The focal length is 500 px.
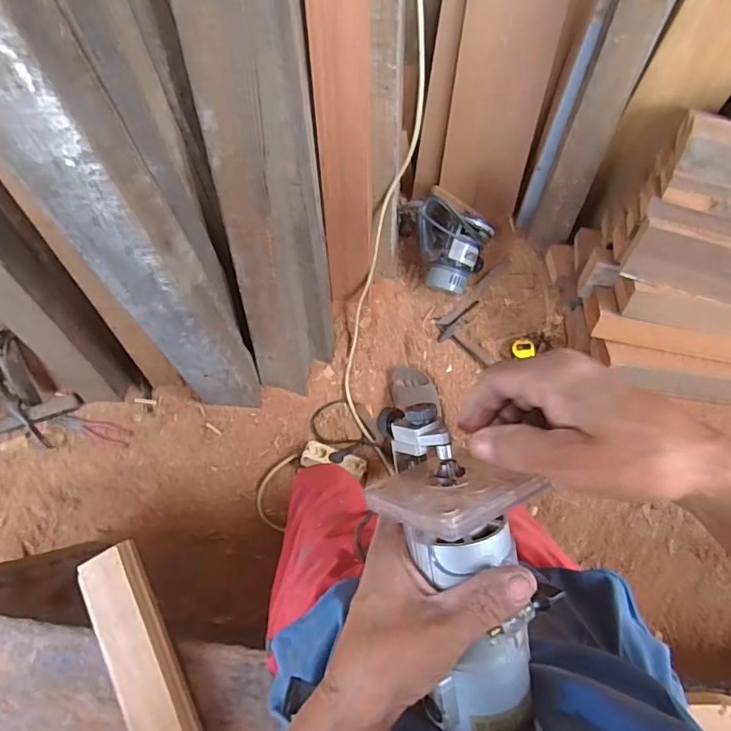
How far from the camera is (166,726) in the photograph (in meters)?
0.557

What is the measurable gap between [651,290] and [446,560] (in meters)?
0.951

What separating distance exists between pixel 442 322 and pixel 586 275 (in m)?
0.375

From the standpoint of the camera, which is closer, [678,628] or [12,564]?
[12,564]

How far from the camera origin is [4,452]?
4.238 feet

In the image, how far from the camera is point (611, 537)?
118.8cm

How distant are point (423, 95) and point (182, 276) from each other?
78.7 cm

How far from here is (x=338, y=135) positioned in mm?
1015

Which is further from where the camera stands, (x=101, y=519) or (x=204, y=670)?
(x=101, y=519)

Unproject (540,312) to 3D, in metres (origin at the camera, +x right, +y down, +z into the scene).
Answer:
(0.473, -0.144, 1.323)

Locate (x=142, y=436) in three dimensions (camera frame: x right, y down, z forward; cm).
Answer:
(-57.2, 18.2, 130.5)

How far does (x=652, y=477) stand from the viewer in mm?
237

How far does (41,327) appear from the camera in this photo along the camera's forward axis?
1.093 meters

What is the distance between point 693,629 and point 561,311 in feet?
2.613

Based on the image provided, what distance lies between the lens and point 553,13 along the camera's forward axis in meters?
1.045

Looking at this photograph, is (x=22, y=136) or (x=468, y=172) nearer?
(x=22, y=136)

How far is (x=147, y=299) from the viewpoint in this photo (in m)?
0.943

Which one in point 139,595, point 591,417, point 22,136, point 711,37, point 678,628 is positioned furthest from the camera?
point 678,628

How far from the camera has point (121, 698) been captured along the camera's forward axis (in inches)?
22.58

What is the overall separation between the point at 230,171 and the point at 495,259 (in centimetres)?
80.9

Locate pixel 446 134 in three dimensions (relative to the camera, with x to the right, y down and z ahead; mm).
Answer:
(215, -612, 1294)

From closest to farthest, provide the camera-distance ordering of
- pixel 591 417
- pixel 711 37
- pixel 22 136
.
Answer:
1. pixel 591 417
2. pixel 22 136
3. pixel 711 37

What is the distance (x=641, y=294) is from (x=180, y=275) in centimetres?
92.3
